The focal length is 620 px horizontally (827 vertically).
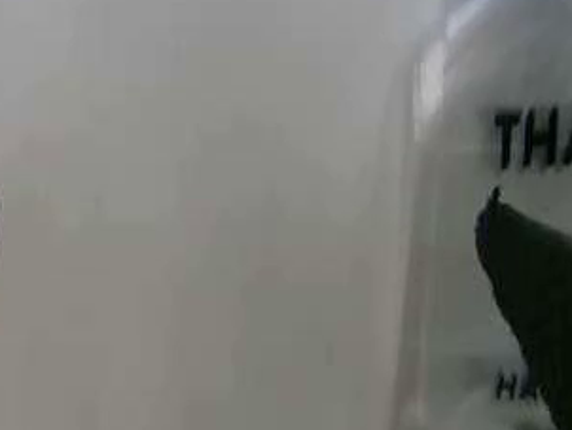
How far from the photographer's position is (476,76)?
0.45 metres

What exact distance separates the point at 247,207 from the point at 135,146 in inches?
3.79

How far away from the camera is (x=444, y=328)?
48.2cm

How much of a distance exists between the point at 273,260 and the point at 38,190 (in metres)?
0.20

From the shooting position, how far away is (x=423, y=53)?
0.46 m

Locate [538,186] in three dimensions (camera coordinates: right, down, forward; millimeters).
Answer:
(176, -15, 469)

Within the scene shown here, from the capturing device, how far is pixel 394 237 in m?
0.50

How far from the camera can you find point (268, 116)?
0.48m

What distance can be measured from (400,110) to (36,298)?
0.32m

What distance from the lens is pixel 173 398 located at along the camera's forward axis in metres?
0.52

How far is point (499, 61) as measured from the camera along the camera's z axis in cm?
45.0

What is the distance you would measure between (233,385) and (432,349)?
160mm

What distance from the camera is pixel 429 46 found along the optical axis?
461mm

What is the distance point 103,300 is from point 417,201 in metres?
0.26

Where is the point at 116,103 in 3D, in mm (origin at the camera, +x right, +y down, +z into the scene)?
(-134, -66, 471)

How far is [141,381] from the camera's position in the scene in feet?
1.70

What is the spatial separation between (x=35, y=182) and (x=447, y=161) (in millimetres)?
318

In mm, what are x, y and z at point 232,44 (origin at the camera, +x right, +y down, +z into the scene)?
(-42, -97, 467)
